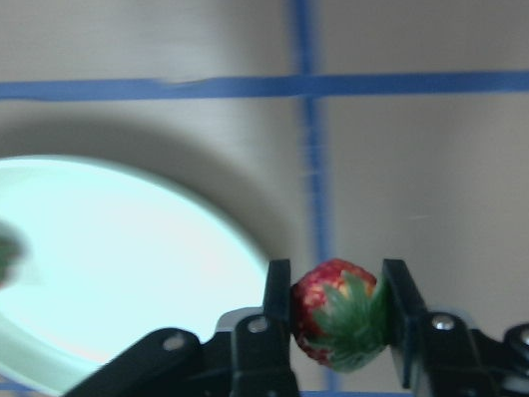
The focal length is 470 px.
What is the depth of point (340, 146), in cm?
21.1
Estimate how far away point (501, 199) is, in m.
0.223
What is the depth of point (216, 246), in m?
0.234
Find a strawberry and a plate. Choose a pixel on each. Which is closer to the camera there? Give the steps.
Strawberry: pixel (339, 308), depth ≈ 12.9 cm
Plate: pixel (129, 256), depth ≈ 24.8 cm
Compare the depths: 12.9 < 24.8
Answer: strawberry
